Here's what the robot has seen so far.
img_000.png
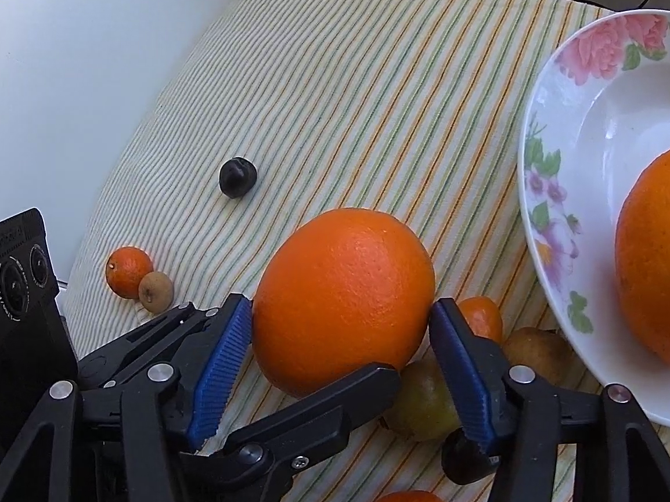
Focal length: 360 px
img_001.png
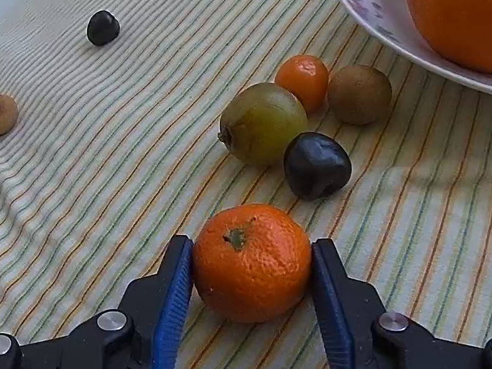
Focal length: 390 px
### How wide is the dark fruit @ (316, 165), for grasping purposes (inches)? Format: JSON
{"answer_in": 0.9}

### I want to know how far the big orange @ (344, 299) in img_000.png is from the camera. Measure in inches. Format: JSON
{"answer_in": 4.2}

